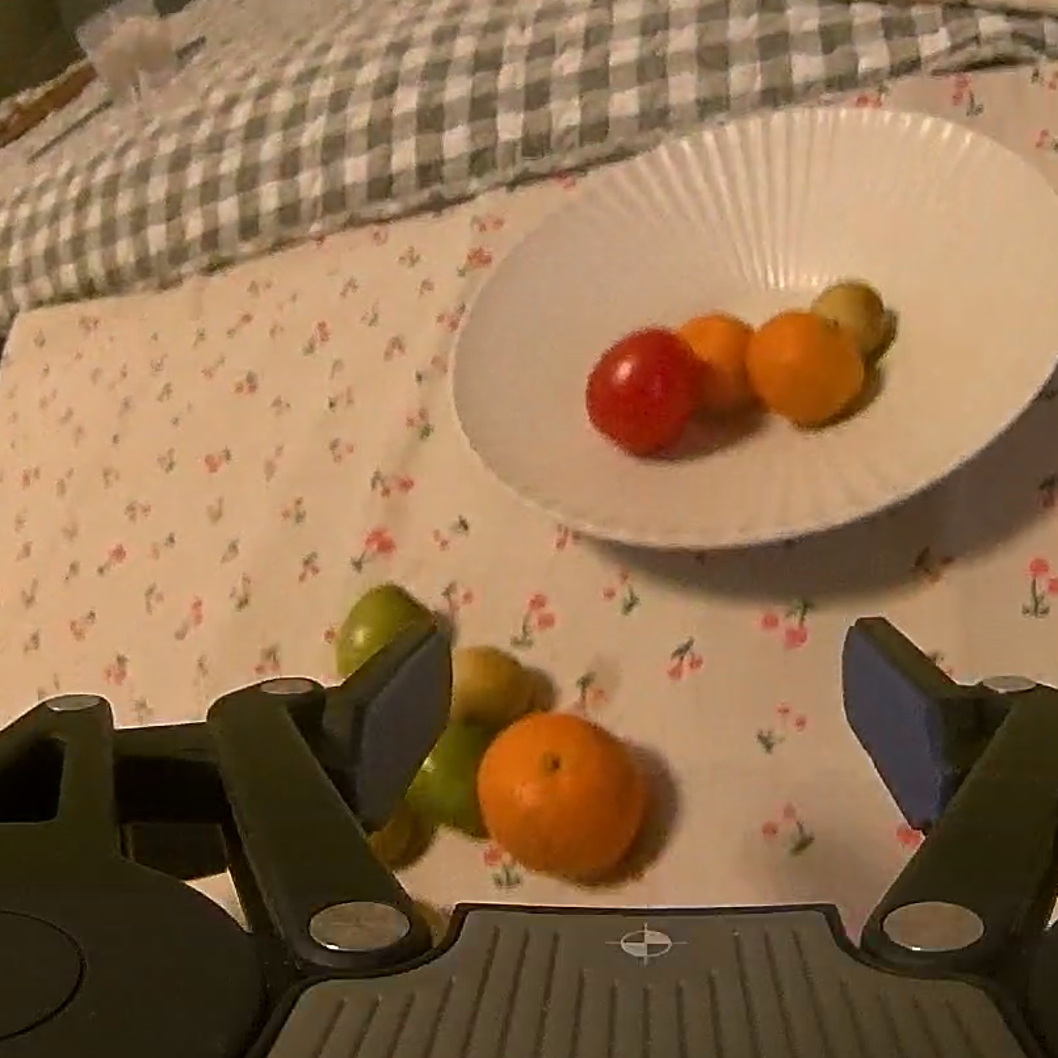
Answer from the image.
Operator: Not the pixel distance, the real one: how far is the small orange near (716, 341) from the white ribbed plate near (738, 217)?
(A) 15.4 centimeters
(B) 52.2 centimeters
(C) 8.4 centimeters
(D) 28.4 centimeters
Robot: (C)
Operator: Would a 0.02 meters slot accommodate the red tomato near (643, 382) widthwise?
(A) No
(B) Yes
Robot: (A)
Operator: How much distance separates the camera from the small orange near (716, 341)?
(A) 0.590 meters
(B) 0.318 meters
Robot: (B)
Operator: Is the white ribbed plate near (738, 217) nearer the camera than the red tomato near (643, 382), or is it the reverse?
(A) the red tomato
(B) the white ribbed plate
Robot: (A)
